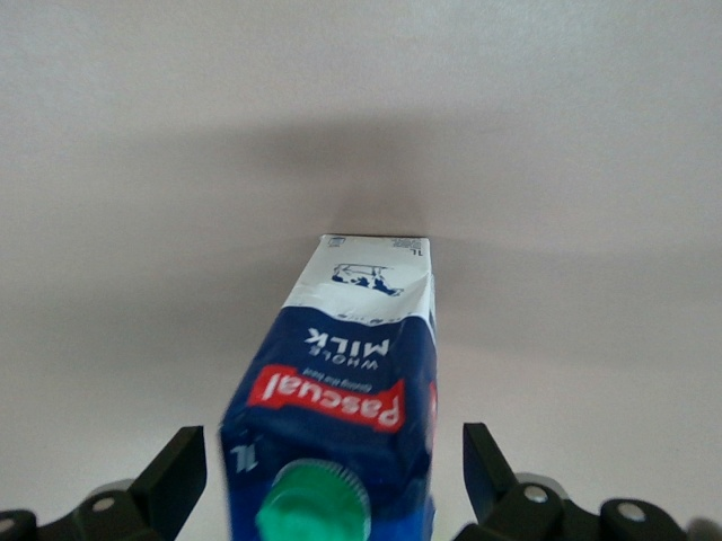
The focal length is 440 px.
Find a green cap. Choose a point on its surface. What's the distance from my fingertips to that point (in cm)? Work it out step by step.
Where the fingertips would meet: pixel (335, 431), depth ≈ 16.4 cm
Green cap: pixel (317, 500), depth ≈ 13.6 cm
Forward = object depth − fingertip depth = 13.6 − 16.4 = -2.8 cm
Right of the fingertips ≈ -0.4 cm
Down from the fingertips ≈ 1.2 cm
Straight-line distance = √(forward² + right² + down²) = √((-2.8)² + (-0.4)² + 1.2²) = 3.1 cm
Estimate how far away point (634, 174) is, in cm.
26.8
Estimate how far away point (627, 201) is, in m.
0.275
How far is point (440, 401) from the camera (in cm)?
35.4
